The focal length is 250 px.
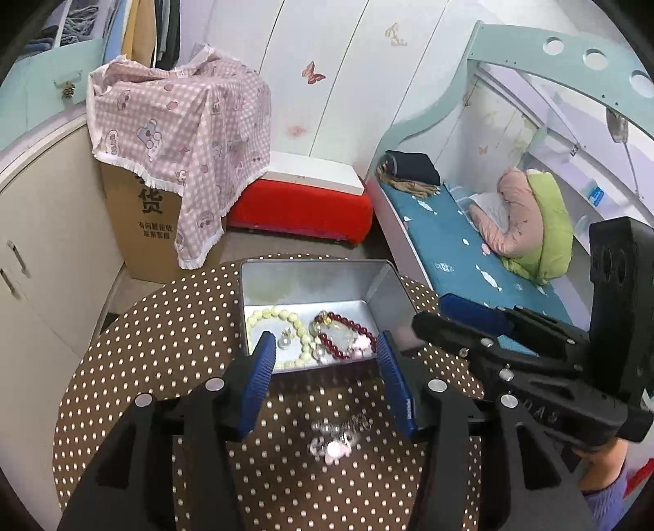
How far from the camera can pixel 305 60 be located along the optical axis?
957 millimetres

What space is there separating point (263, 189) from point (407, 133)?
35.92 inches

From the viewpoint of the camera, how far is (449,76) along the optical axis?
1015mm

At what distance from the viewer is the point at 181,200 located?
713 millimetres

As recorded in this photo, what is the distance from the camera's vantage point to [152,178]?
550mm

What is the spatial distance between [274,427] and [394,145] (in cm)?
154.6

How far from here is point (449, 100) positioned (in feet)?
3.682

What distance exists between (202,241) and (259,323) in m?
0.569

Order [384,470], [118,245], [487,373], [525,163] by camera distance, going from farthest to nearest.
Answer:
[525,163] → [118,245] → [384,470] → [487,373]

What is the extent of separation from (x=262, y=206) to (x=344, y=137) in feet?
2.103

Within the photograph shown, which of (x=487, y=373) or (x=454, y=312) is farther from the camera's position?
(x=454, y=312)

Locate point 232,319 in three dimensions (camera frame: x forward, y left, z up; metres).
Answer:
(0.229, 0.092, -0.044)

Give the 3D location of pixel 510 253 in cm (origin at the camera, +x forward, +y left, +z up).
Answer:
(108.5, -96.5, 10.7)

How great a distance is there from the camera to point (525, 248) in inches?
40.38

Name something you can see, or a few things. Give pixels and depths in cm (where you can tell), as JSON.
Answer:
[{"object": "open silver tin", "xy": [315, 278], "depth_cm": 23.3}, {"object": "cream bead bracelet", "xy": [282, 323]}, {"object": "blurred clear-and-pink bracelet", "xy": [337, 439]}, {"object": "dark red bead bracelet", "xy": [348, 333]}]

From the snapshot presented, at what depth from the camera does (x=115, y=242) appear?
787 millimetres

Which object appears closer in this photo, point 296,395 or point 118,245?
point 296,395

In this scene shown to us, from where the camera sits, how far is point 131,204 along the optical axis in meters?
0.686
